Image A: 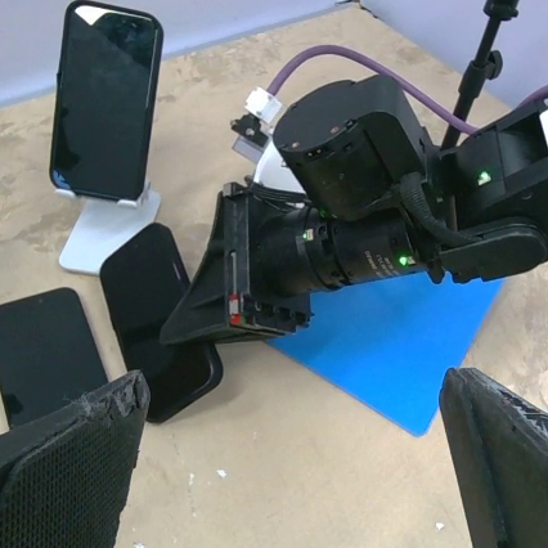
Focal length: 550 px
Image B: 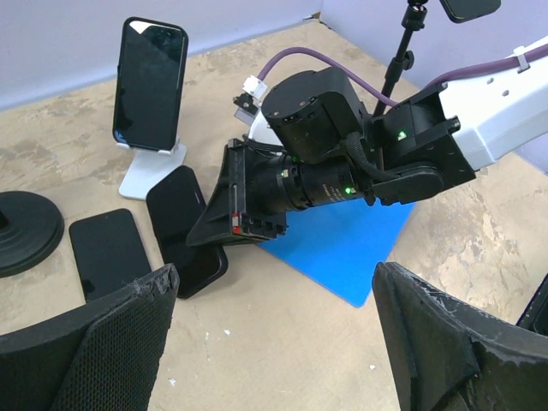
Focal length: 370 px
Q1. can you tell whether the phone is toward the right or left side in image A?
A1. left

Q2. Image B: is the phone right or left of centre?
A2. left

